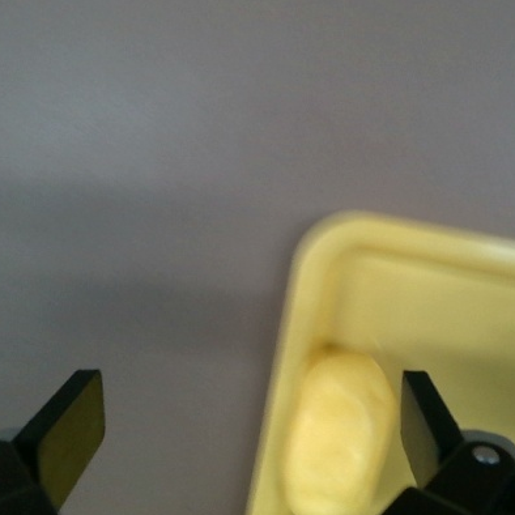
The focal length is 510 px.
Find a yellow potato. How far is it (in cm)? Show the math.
Position in the image: (343, 418)
Endpoints: (291, 425), (385, 451)
Apparent size = √((385 - 291)² + (451 - 425)²) = 98 px
True size ≈ 5.4 cm
Distance from the camera = focal length × true size / apparent size = 510 × 5.4 / 98 = 28.1 cm
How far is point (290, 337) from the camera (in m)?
0.30
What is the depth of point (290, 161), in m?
0.32
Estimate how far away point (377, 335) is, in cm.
31.1
